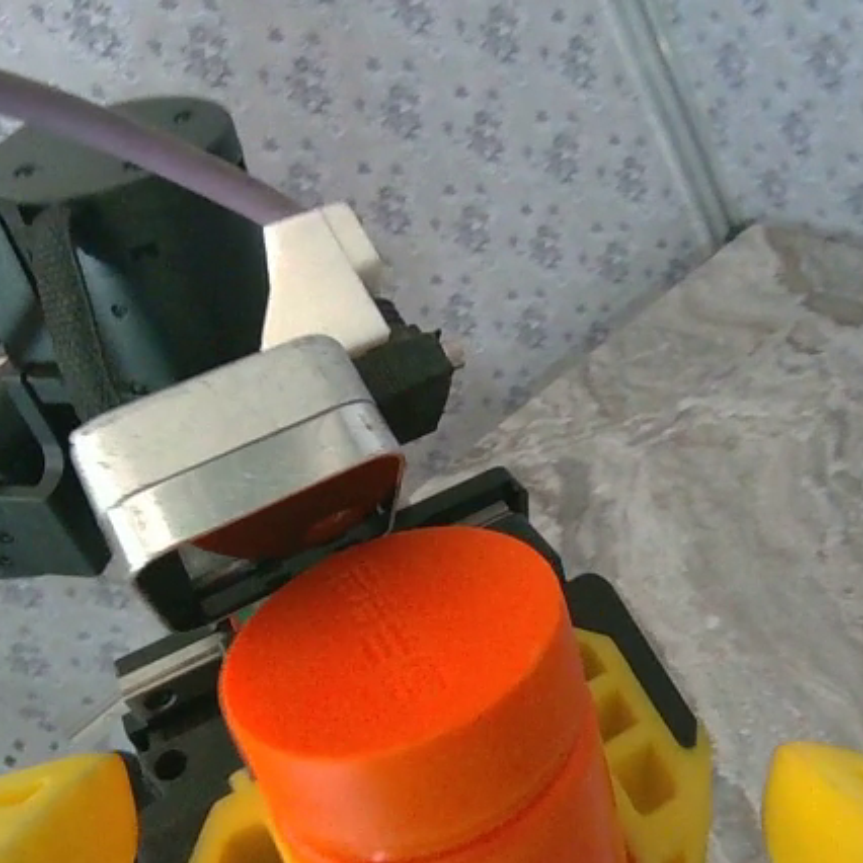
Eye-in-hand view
Need to align with the orange bottle: what's my horizontal and vertical correction (mm)?
left: 5, up: 11

